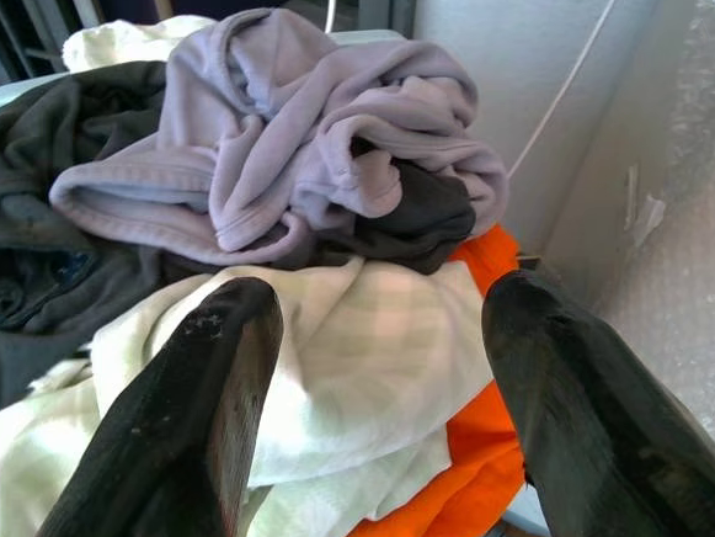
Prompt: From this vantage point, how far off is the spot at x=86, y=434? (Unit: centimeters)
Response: about 17.1 cm

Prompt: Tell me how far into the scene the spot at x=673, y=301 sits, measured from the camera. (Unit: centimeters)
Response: about 32.1 cm

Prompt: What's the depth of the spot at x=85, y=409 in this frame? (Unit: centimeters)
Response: about 17.7 cm

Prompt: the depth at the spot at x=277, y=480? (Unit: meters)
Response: about 0.148 m

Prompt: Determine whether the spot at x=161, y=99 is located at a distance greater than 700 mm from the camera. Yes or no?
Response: no

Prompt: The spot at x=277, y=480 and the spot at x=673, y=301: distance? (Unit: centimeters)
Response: about 28.8 cm

